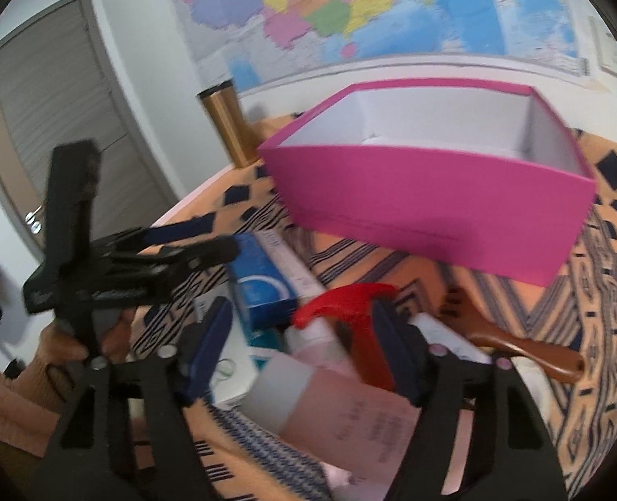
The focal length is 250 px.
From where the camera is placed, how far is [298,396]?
102 mm

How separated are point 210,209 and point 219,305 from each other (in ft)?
1.12

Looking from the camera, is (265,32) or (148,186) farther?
(148,186)

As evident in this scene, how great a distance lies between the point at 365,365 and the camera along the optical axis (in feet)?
0.46

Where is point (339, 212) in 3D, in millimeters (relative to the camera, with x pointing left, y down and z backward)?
(-29, -35, -231)

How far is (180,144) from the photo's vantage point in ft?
3.25

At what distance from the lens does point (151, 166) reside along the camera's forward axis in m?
1.16

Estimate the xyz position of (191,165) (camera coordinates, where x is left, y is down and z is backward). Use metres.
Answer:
(0.565, -0.406, -1.060)

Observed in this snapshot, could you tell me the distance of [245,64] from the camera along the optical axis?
1.546ft

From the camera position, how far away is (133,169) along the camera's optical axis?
1077 mm

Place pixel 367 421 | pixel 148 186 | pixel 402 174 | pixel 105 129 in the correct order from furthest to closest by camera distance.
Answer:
1. pixel 148 186
2. pixel 105 129
3. pixel 402 174
4. pixel 367 421

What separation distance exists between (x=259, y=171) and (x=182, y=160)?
87.8cm

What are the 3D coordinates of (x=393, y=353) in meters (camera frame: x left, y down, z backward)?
(-0.029, 0.036, -0.078)

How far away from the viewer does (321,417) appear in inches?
3.75

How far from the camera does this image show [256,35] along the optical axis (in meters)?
0.39

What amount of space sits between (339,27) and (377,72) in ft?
0.36

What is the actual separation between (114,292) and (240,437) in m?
0.13

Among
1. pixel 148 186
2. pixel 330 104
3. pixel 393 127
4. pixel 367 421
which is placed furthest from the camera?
pixel 148 186

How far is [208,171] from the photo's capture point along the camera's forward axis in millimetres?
996

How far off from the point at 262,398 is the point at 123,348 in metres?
0.13

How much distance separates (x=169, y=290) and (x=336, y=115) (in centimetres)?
31.4

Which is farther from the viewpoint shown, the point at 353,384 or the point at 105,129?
the point at 105,129

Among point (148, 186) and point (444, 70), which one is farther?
point (148, 186)
